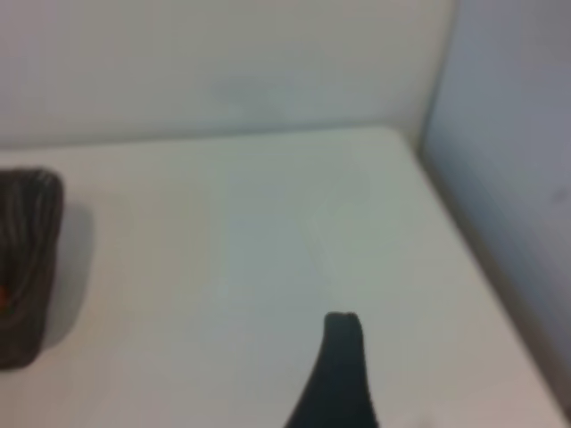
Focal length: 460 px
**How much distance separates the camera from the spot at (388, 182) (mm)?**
roughly 614 mm

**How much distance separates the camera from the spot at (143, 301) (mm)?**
roughly 448 mm

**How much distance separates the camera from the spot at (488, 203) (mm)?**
roughly 617 mm

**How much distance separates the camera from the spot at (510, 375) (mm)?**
roughly 388 mm

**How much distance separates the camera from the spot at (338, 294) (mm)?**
roughly 453 mm

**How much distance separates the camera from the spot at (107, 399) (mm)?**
roughly 370 mm

